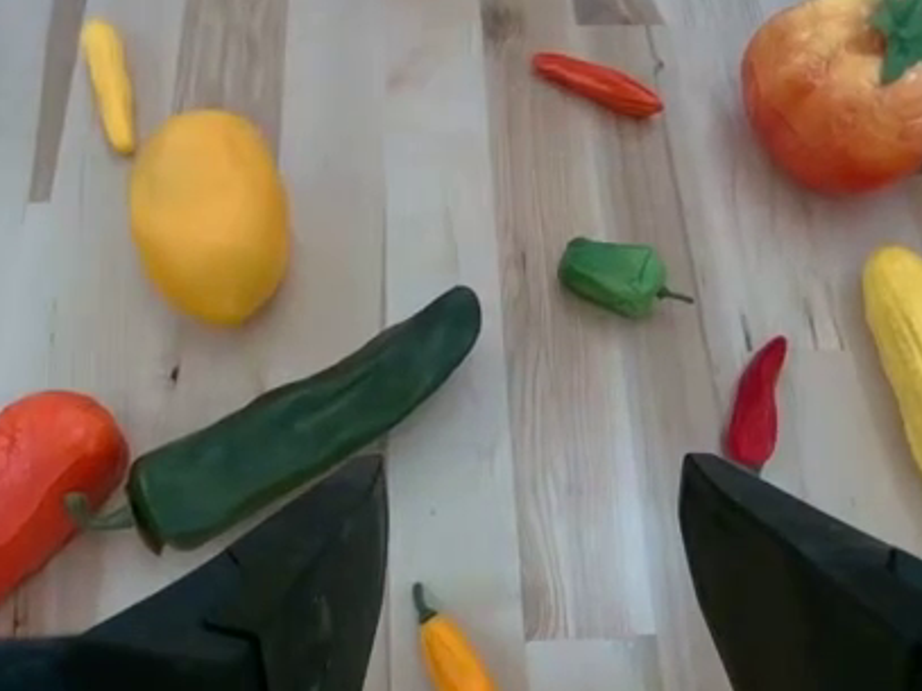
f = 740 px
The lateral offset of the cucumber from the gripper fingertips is 60 millimeters left.
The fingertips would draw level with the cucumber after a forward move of 114 millimeters.
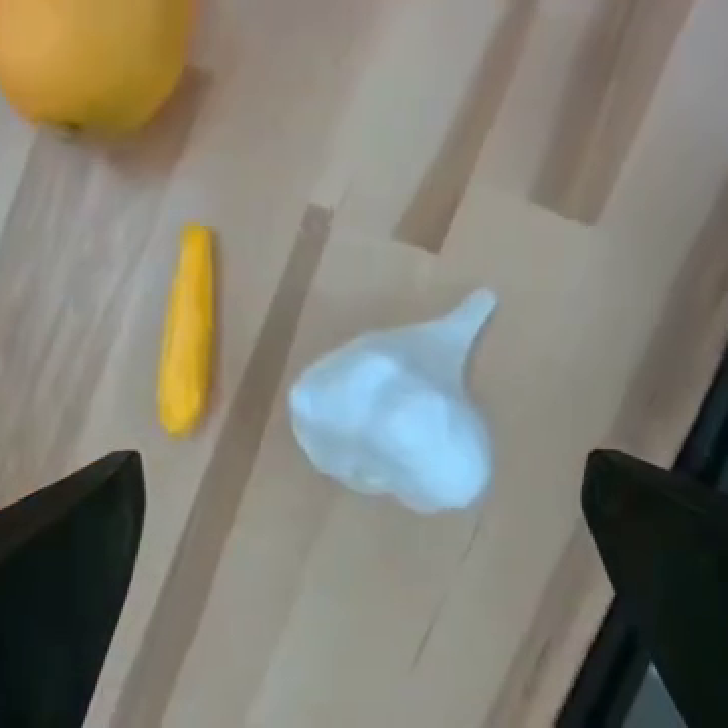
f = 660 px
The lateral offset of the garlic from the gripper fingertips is 13 millimeters right.
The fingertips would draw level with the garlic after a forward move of 51 millimeters.
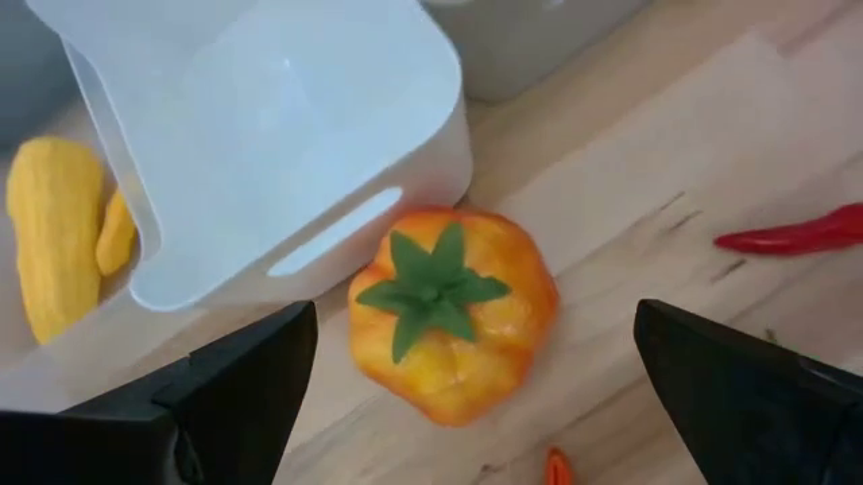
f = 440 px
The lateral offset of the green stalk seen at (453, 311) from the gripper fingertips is 4 millimeters left.
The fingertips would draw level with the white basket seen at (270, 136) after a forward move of 155 millimeters.
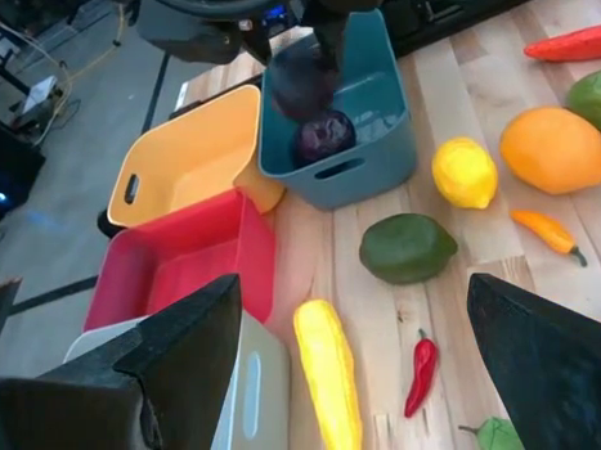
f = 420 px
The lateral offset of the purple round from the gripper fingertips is 4 millimeters left.
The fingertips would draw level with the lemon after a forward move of 226 millimeters.
